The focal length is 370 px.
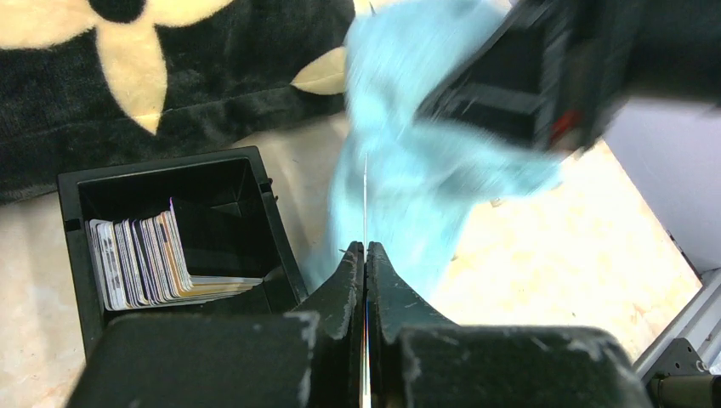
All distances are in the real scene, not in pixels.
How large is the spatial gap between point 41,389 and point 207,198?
157 millimetres

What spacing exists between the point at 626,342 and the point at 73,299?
0.568m

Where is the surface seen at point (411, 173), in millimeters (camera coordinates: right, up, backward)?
(28, 19, -226)

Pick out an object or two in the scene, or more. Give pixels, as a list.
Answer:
- card holder [217,208]
- credit card [366,195]

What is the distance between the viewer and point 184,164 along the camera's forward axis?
0.798ft

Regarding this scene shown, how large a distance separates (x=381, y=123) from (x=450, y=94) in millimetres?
44

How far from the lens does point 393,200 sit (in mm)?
232

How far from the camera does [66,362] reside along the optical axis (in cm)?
24.0

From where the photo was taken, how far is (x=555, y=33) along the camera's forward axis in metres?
0.159

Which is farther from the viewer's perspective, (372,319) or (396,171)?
(396,171)

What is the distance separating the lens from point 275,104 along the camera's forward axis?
321 millimetres

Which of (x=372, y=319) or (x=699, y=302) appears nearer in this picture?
(x=372, y=319)

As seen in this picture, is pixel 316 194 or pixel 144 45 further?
pixel 316 194

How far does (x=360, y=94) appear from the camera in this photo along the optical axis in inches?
8.80

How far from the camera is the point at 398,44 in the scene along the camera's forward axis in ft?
0.700

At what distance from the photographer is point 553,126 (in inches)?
6.69

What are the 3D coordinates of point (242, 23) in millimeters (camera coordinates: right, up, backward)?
(-90, 131, -264)

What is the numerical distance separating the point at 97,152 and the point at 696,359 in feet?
2.253
